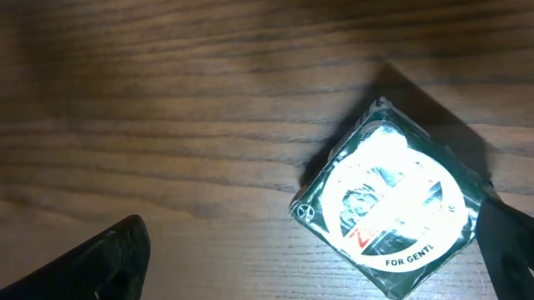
[request] In 3D, how far are the fingertips from the dark green Zam-Buk ointment pack?
(A) 10 millimetres (B) 22 millimetres (C) 48 millimetres
[reply] C
